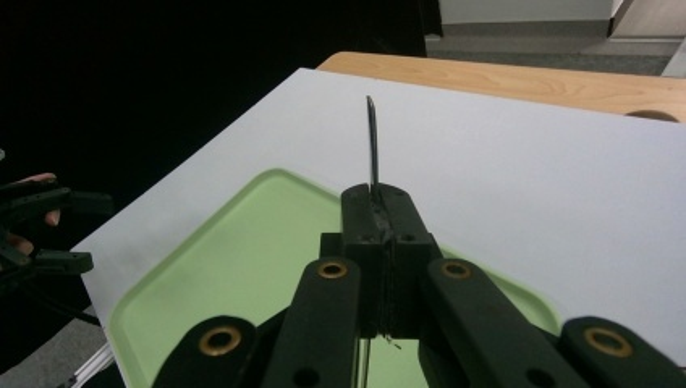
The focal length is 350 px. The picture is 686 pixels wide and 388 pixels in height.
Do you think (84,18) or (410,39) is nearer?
(84,18)

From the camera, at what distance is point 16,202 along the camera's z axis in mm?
344

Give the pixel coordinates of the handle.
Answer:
[371, 146]

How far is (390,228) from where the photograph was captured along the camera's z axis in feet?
0.285

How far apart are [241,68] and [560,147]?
89.1 cm

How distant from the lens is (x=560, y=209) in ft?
0.996

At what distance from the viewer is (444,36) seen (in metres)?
1.892

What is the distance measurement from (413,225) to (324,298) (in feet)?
0.109

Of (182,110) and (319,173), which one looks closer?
(319,173)

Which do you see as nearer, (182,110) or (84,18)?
(84,18)

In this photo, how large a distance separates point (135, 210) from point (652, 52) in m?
1.746

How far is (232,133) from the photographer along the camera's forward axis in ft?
1.957

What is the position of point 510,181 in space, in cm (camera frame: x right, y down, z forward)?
(16.3, -1.1, 34.1)

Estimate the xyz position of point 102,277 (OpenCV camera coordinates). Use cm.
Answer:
(-31.4, 11.0, 45.8)

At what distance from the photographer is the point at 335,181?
428 mm

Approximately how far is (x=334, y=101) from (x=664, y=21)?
1.597m

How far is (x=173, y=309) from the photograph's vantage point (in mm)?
379

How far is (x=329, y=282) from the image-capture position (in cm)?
6.8
